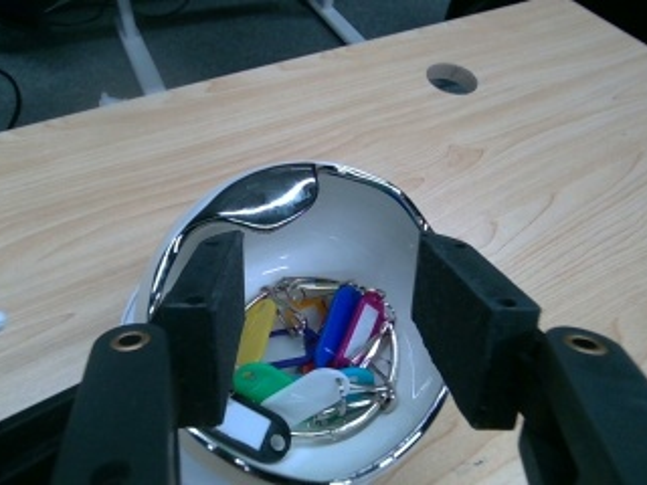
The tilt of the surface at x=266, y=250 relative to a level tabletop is 79°.
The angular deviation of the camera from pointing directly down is 36°.
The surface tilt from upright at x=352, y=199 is 0°.
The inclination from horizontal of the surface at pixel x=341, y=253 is 67°.
